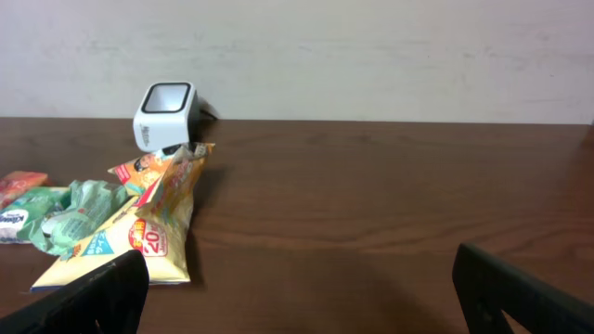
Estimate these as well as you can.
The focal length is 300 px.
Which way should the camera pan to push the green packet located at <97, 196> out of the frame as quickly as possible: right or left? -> right
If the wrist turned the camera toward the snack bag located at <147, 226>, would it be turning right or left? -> left
